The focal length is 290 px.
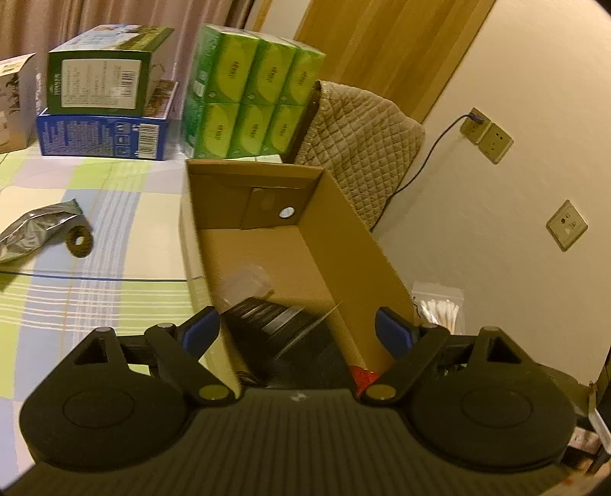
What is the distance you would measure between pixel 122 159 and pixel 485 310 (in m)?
0.92

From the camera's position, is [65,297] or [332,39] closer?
[65,297]

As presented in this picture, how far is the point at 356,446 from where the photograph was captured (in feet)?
0.14

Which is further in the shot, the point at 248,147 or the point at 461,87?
the point at 461,87

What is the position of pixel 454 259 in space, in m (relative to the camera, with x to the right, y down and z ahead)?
(0.446, 0.049, 0.725)

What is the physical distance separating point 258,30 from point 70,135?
699 millimetres

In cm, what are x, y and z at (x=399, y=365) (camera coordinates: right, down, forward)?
(2.8, 3.5, 7.1)

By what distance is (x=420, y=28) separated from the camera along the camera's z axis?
1.785 feet

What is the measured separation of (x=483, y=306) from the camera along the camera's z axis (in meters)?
0.63

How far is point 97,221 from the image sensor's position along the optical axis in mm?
352

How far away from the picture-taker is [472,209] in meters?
0.67

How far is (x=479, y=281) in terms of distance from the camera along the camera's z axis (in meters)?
0.65

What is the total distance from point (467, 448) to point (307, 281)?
39.7cm

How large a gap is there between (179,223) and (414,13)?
2.424 ft

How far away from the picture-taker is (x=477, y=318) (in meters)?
0.65

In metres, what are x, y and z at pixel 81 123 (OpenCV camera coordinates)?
(-0.382, -0.209, 0.363)

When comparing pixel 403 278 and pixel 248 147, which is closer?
pixel 248 147

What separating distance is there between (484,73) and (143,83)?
0.84m

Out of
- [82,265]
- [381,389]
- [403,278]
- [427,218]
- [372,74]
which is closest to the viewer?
[381,389]

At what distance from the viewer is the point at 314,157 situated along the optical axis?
725mm

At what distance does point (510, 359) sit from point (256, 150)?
1.977 ft

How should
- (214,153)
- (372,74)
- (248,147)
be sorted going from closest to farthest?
(214,153) → (248,147) → (372,74)

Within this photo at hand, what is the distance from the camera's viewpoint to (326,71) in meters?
0.61
